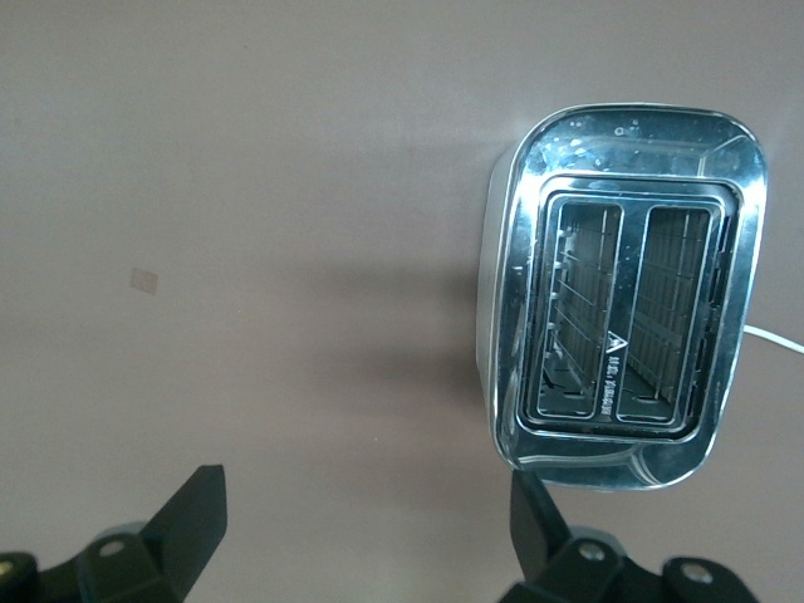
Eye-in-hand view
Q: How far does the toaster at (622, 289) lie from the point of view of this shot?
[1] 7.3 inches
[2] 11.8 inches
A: 2
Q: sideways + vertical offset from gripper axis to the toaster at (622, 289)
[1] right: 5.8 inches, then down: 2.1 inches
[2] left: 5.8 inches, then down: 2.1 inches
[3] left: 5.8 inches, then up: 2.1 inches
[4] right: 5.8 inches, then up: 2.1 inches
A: 4
